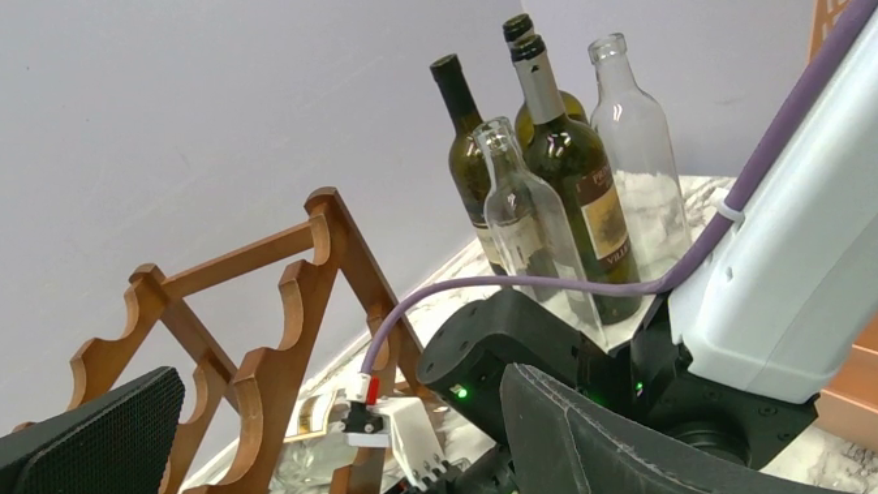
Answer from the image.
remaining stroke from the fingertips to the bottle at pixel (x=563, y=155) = 0.341 metres
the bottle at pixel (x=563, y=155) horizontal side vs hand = right
